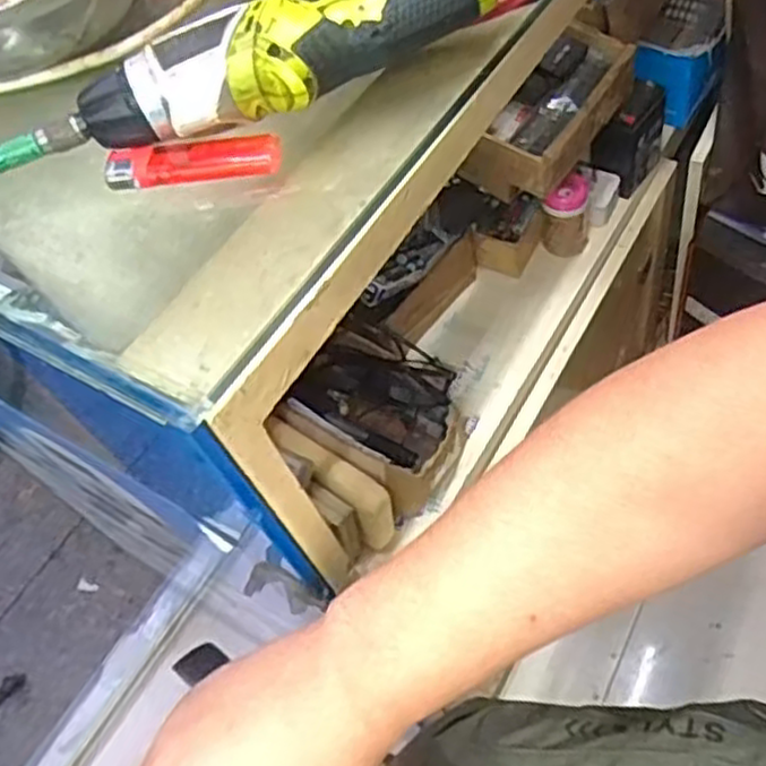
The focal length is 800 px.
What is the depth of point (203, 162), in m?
0.37
